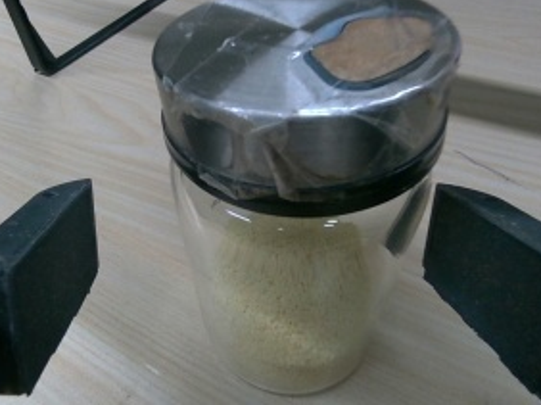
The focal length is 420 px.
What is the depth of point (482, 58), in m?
0.259
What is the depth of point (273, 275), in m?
0.085
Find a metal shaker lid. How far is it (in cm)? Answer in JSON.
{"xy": [305, 68], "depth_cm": 6.5}
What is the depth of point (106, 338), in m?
0.149
